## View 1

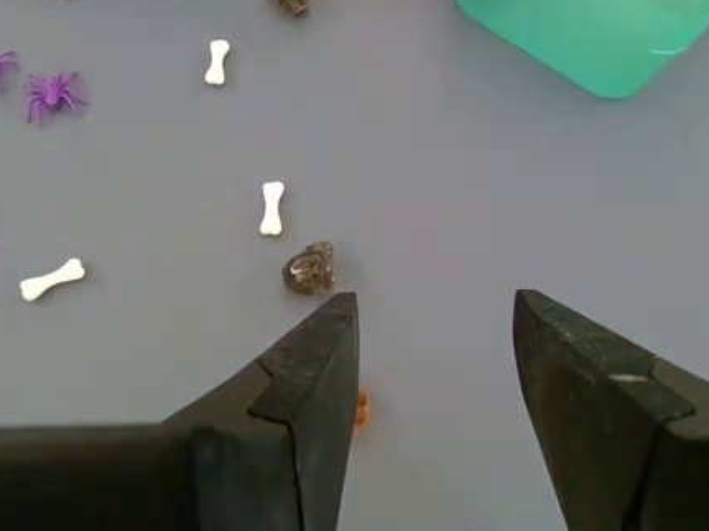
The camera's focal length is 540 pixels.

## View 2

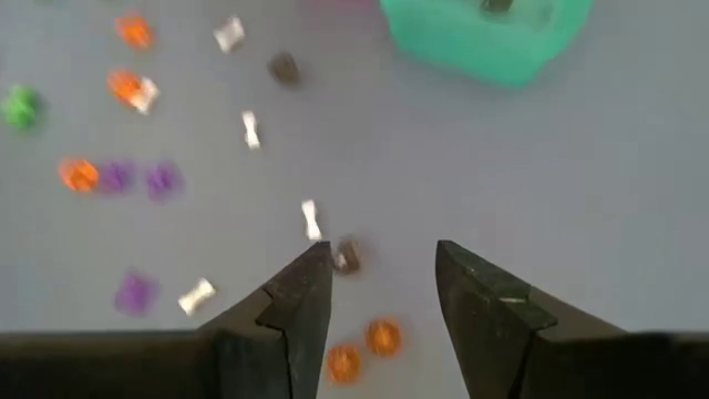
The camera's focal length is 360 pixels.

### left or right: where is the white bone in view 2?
left

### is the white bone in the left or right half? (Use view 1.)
left

